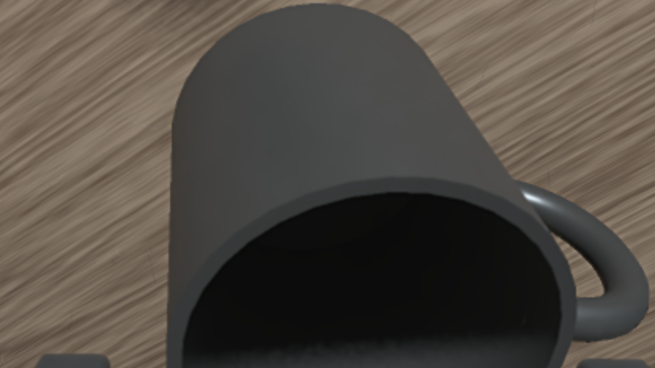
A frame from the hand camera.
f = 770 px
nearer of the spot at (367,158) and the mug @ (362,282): The spot at (367,158).
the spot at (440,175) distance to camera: 132 millimeters.
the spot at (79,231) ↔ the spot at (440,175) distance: 136 millimeters.
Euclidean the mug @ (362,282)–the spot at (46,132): 99 millimeters.
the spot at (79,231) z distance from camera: 228 millimeters.
